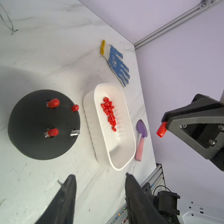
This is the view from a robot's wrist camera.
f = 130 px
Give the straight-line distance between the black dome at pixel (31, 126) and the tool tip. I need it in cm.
approx. 13.5 centimetres
